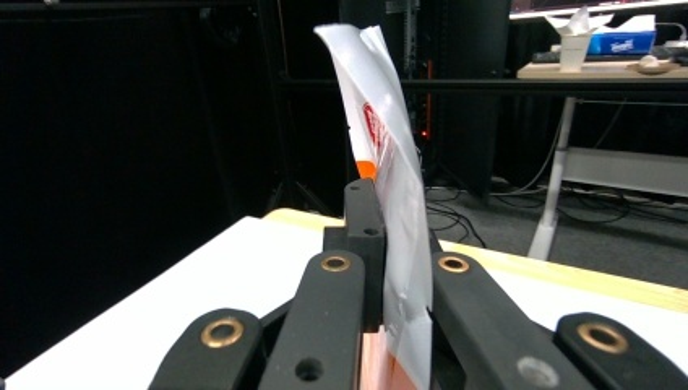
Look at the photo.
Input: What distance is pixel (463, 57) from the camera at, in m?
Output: 1.577 m.
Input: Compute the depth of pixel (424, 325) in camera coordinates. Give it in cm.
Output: 7.0 cm.
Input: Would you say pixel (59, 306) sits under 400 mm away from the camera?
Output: No.
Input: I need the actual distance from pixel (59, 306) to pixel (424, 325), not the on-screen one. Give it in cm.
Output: 118.2 cm.
